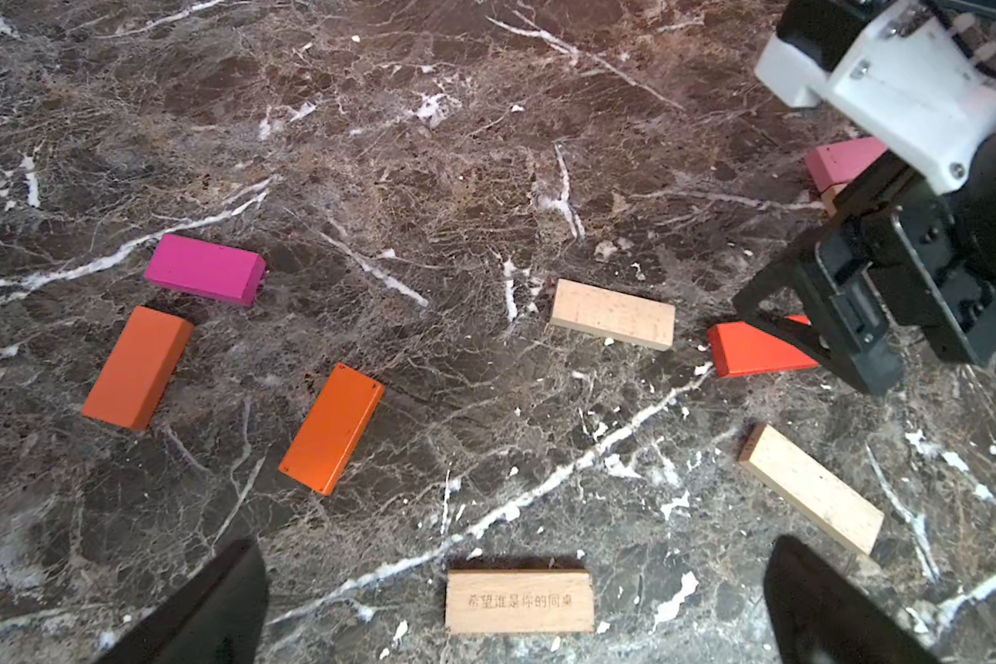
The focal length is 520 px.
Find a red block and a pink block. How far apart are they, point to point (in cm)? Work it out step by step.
Red block: at (746, 350), depth ≈ 31.6 cm
Pink block: at (196, 267), depth ≈ 31.0 cm
Gap in the image plane ≈ 33.5 cm
Depth gap = 31.6 − 31.0 = 0.6 cm
Total distance = √(gap in the image plane² + depth gap²) = √(33.5² + 0.6²) = 33.5 cm
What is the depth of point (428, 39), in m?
0.405
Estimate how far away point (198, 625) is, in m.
0.076
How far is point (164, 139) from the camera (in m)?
0.357
